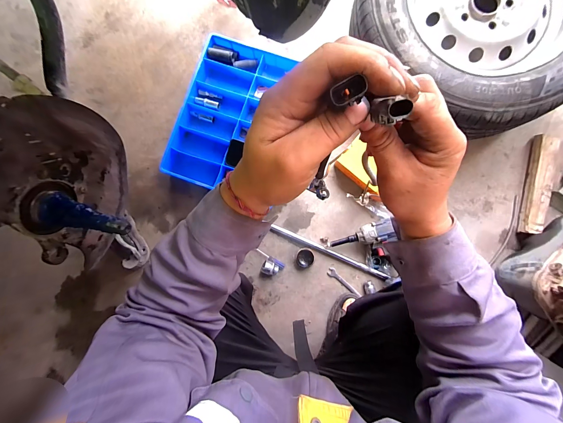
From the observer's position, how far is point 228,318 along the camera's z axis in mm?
425

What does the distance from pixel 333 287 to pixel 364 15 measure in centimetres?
73.3

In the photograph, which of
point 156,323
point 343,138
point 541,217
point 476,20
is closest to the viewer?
point 343,138

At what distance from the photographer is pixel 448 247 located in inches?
9.77

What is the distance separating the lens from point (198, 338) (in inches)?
11.73

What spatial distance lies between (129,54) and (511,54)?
108.2 cm

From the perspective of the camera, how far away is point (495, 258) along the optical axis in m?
0.755

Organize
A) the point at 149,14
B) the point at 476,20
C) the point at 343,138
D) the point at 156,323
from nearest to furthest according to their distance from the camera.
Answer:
the point at 343,138 < the point at 156,323 < the point at 476,20 < the point at 149,14

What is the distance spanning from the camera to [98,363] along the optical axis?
23.1 cm

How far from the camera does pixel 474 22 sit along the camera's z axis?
0.642 meters

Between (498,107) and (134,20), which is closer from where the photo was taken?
(498,107)

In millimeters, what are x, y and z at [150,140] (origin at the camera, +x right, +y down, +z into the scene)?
(-422, -227, 821)

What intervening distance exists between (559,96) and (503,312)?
2.118 feet

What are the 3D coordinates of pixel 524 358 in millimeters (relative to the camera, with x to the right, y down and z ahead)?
(254, 154, 267)

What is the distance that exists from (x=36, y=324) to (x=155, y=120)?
77.0cm

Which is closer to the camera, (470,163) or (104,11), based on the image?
(470,163)

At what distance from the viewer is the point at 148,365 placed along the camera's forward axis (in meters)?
0.227

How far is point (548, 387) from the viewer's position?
26.8 centimetres

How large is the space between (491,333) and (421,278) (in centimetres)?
9.0

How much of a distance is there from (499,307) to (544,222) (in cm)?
70.7

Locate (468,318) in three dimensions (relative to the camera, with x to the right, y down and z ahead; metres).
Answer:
(0.189, 0.109, 0.259)

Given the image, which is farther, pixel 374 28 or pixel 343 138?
pixel 374 28

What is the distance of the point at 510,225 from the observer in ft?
2.493
